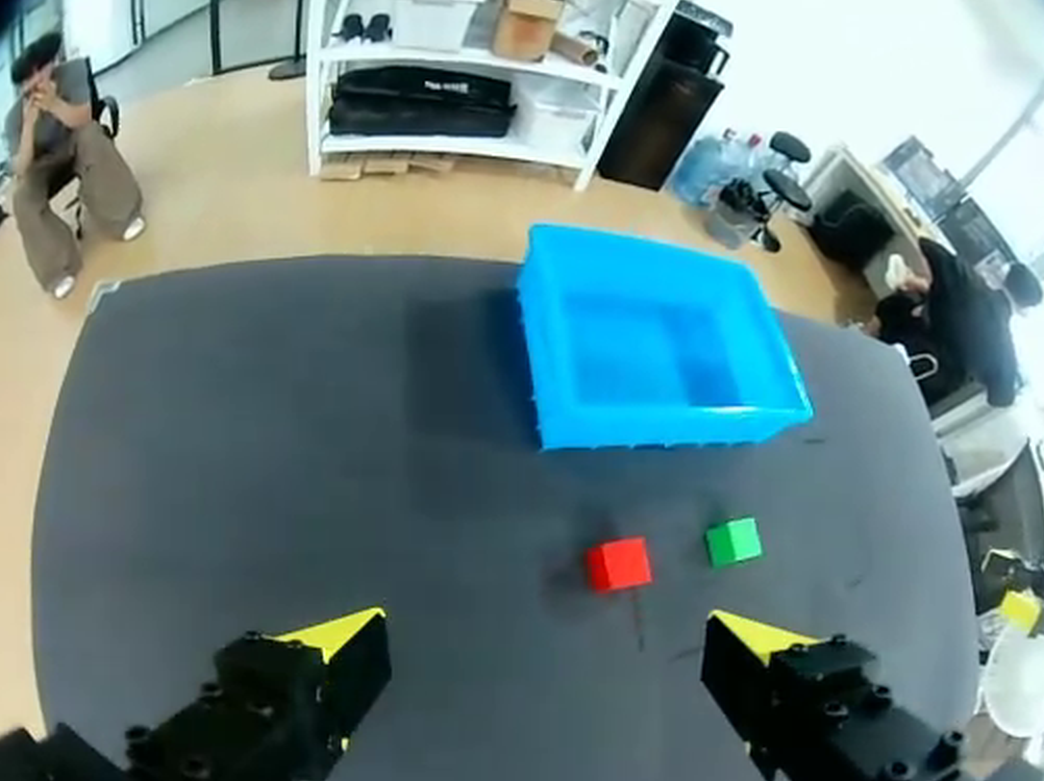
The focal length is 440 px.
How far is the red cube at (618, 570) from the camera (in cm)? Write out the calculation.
Actual size ~ 3.3 cm
Endpoints: (611, 539), (623, 590)
Apparent size = sqrt((623 - 611)**2 + (590 - 539)**2) = 52 px
Distance = focal length * actual size / apparent size = 440 * 3.3 / 52 = 27.9 cm
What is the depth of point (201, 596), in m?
0.203
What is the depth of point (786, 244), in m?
2.013
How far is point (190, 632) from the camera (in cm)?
19.3
